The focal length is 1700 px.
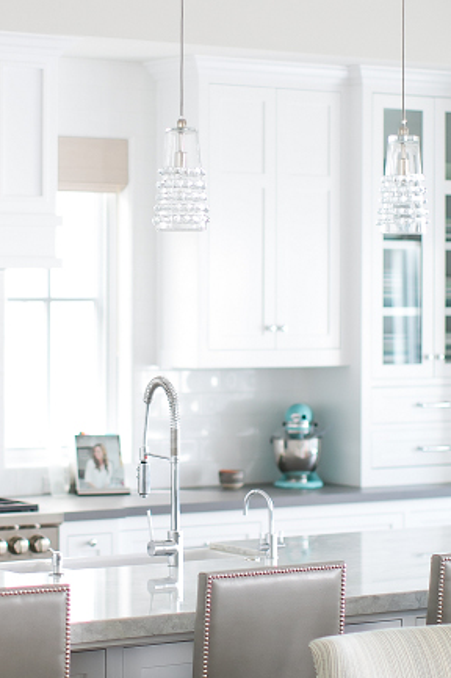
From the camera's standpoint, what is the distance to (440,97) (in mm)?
6900

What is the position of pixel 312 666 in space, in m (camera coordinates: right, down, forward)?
(0.19, 0.72, 3.78)

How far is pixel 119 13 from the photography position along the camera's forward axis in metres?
5.89

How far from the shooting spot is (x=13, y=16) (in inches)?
224

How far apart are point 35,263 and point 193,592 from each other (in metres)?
2.07

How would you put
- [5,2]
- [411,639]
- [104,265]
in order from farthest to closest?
[104,265] > [5,2] > [411,639]

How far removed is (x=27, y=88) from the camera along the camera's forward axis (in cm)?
579

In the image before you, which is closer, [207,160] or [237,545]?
[237,545]

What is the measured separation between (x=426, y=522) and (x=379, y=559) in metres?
2.23

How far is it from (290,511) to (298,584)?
2.72 m

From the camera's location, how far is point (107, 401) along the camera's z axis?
668 centimetres

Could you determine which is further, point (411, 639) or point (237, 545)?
point (237, 545)

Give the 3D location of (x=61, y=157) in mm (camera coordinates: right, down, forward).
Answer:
(-627, -696, 6473)

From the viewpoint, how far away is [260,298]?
655cm

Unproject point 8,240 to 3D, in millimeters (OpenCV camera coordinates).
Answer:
(-742, -337, 5789)

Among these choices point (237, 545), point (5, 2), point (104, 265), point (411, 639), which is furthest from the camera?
point (104, 265)

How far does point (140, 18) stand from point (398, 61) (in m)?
1.12

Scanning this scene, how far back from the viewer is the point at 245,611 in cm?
363

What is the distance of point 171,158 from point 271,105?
219 cm

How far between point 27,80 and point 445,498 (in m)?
2.38

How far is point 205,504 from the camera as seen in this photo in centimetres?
620

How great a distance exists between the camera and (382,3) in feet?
21.1

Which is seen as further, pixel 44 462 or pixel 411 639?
pixel 44 462
